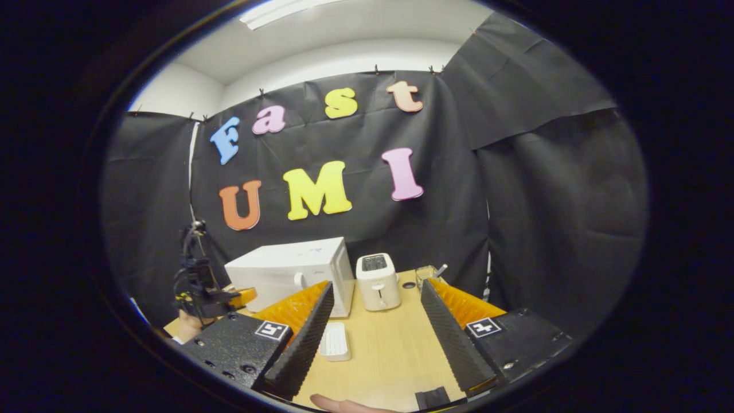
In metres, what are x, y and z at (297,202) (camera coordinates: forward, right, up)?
(0.917, -0.380, 0.051)

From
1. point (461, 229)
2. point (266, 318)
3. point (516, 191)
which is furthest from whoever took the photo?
point (461, 229)

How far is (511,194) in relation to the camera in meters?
0.65

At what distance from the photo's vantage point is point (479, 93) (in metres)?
0.62

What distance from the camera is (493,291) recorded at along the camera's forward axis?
32.24 inches

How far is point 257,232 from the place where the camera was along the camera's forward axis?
35.27 inches

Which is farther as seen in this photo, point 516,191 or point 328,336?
point 516,191

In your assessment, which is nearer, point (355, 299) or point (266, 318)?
point (266, 318)

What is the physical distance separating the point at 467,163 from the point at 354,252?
81.7 cm

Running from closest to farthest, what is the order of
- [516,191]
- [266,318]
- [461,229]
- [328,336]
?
[266,318] < [328,336] < [516,191] < [461,229]

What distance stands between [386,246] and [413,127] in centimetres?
74.4

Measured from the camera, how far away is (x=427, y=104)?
87.8 cm

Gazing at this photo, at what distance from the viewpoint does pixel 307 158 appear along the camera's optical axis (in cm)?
91.6

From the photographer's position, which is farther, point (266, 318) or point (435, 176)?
point (435, 176)

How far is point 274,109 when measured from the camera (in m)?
0.90

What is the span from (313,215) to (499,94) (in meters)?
1.16

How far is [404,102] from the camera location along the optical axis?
0.89 meters

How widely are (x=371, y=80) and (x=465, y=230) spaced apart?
1189mm

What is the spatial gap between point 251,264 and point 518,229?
1098 mm

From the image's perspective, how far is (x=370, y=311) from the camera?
541mm

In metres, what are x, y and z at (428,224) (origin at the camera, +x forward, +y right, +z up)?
(0.902, 0.305, -0.081)

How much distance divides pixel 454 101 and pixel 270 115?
1.17m

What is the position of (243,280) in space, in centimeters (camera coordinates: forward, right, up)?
(48.1, -43.8, -27.6)
